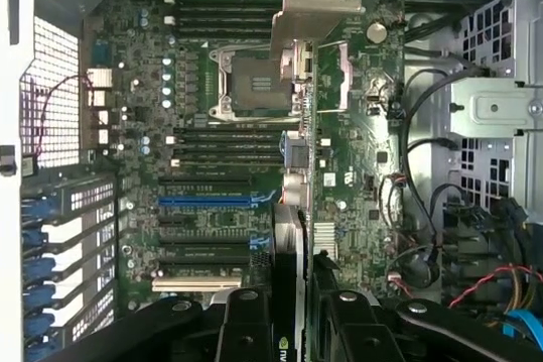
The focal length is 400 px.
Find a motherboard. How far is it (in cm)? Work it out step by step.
Pixel: (206, 122)
Edge pixels: (102, 154), (393, 130)
Apparent size = √((393 - 102)² + (154 - 130)²) = 292 px
Physical size ≈ 28.6 cm
Depth = focal length × physical size / apparent size = 400 × 28.6 / 292 = 39.2 cm
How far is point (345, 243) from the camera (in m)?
0.396
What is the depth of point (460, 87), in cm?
31.4
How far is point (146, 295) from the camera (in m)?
0.394
